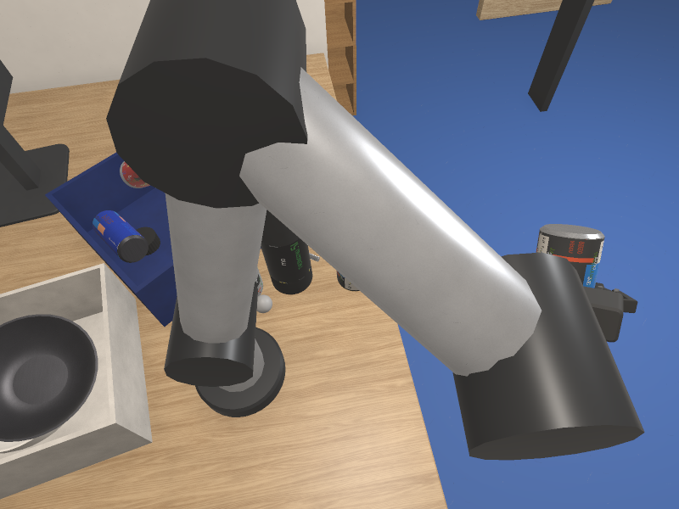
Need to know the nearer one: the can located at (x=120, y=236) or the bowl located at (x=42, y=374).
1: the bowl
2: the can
1
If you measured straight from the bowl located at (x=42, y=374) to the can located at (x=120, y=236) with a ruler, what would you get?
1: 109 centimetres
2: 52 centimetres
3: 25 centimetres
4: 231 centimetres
3
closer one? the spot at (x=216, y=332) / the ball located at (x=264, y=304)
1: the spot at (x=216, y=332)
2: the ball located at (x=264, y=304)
1
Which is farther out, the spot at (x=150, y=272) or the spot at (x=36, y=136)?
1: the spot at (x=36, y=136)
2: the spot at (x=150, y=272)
1
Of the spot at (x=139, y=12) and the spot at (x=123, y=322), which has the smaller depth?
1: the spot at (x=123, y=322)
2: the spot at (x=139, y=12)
1
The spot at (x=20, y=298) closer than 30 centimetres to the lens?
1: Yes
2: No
2
